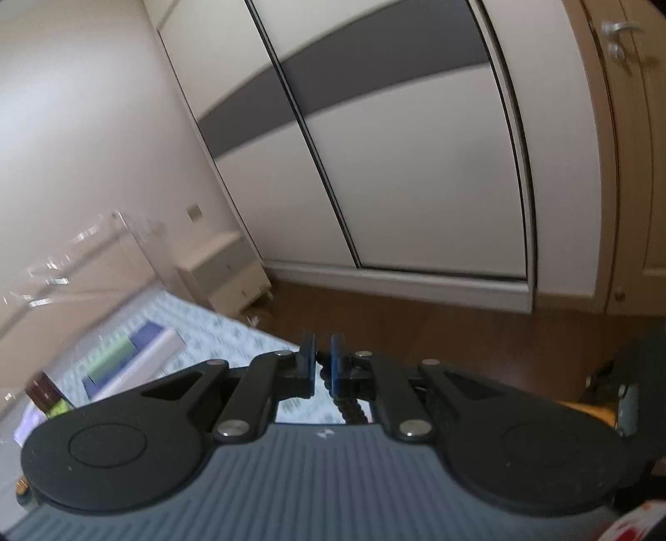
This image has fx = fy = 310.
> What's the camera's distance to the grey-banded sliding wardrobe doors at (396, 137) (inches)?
42.4 in
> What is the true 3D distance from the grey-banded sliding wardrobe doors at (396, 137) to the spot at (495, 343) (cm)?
88.6 cm
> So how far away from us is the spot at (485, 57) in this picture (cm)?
69.1 cm
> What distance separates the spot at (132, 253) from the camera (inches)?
60.7 in
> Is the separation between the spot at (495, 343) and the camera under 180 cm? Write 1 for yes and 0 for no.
1
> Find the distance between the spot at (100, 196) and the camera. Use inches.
55.9 in
